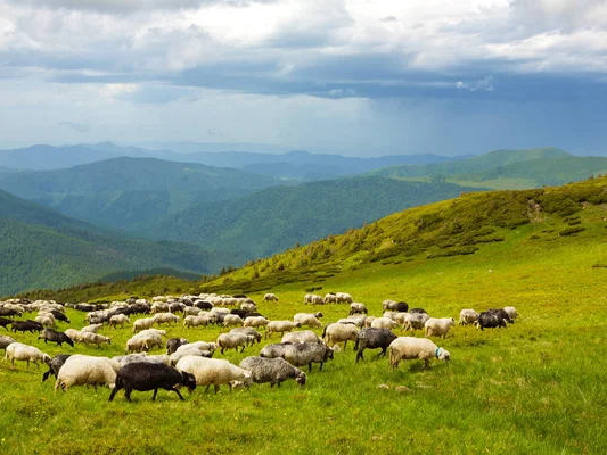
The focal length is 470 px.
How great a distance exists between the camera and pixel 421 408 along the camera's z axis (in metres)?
15.5

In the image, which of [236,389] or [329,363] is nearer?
[236,389]

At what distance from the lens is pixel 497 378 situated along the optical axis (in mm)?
18549

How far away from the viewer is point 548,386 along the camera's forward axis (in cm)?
1745

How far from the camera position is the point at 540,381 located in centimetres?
1797

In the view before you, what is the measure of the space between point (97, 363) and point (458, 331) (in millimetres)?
21119

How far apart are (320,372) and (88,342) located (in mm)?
22523

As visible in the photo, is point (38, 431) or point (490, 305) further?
point (490, 305)

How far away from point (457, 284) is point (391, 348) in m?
47.1

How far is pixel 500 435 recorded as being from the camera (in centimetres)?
1334

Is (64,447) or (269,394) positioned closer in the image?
(64,447)

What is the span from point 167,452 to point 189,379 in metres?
5.62

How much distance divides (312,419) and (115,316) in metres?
40.7

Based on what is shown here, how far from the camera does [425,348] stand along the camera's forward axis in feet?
67.6

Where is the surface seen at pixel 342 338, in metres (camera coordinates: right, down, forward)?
(2.24, 6.47, 27.47)

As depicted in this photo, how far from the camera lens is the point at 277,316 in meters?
48.3

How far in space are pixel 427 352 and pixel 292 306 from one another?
39977 mm

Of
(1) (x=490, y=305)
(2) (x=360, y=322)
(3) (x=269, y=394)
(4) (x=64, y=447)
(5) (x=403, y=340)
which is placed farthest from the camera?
(1) (x=490, y=305)

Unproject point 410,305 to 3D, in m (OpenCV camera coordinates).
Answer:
(11.72, 8.58, 51.94)

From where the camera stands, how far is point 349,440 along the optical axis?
1273 cm

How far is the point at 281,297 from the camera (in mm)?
75938

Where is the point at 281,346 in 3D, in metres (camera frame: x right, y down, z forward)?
(-1.02, 5.60, 22.12)

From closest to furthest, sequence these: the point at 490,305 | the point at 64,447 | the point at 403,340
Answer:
1. the point at 64,447
2. the point at 403,340
3. the point at 490,305
